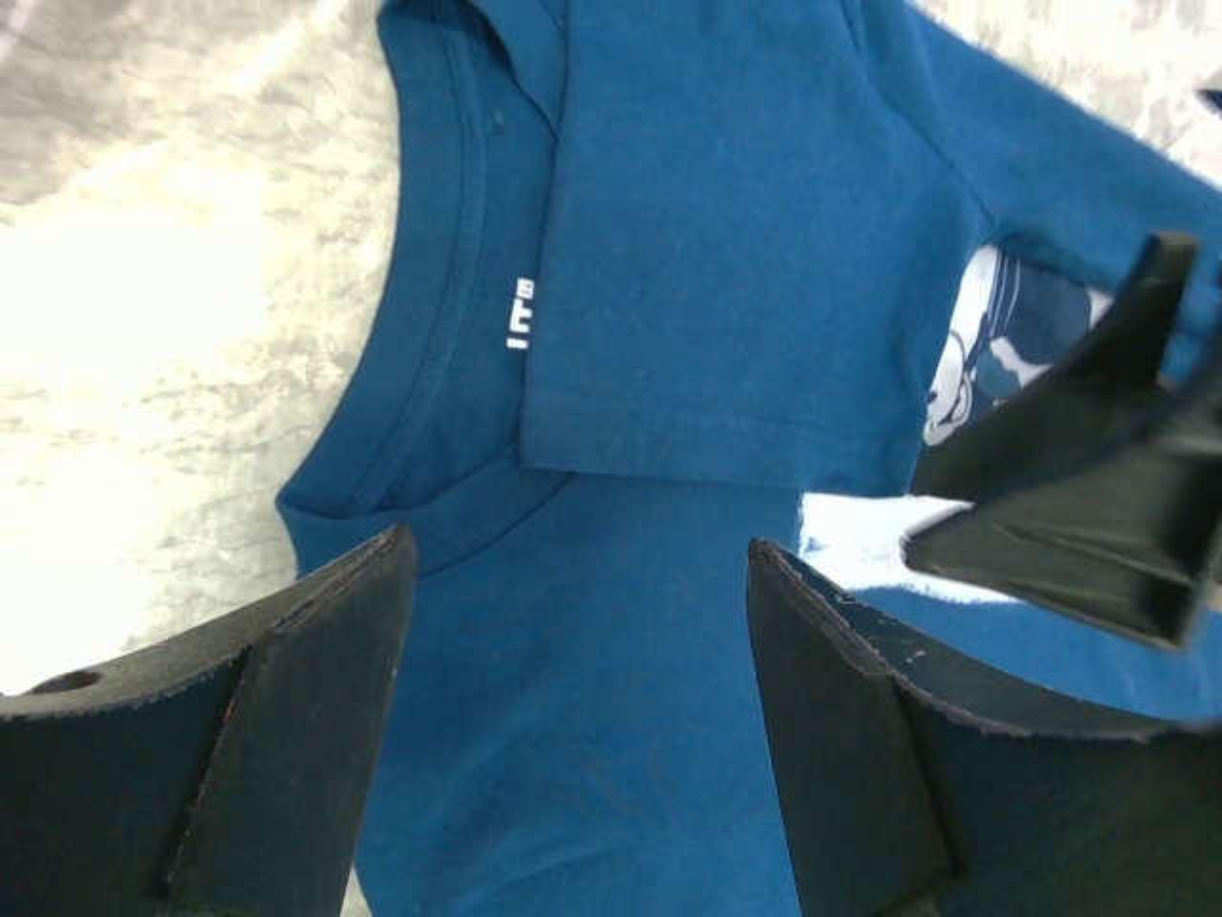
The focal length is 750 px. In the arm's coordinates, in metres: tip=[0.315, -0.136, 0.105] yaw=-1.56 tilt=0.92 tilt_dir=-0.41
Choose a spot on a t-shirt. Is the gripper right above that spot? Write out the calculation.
T-shirt: pixel (694, 224)
Where the gripper would land: (455, 504)
Error right in the image ~ 0.080 m
Error up in the image ~ 0.091 m
Image right, in the arm's axes = (cos(yaw), sin(yaw)) = (cos(-1.56), sin(-1.56)) = (0.011, -1.000)
Image up, in the arm's axes = (-sin(yaw), cos(yaw)) = (1.000, 0.011)
Move = error right * image right + error up * image up = 0.080 * (0.011, -1.000) + 0.091 * (1.000, 0.011) = (0.092, -0.079) m
New position = tip + move = (0.315, -0.136) + (0.092, -0.079) = (0.407, -0.215) m
Distance to move = sqrt(0.092**2 + (-0.079)**2) = 0.121 m
Lined up (within 0.02 m)? 0.121 >= 0.02, so no
